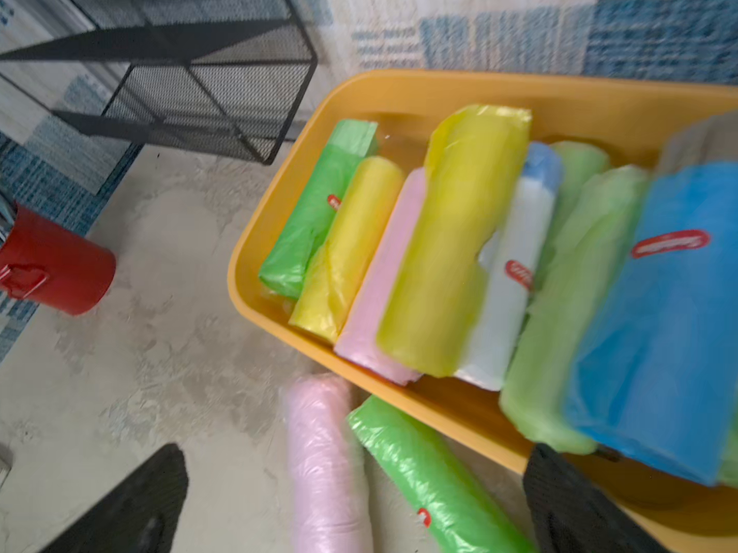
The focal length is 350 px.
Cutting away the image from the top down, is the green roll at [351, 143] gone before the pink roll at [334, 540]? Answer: yes
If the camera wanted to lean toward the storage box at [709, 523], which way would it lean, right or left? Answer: right
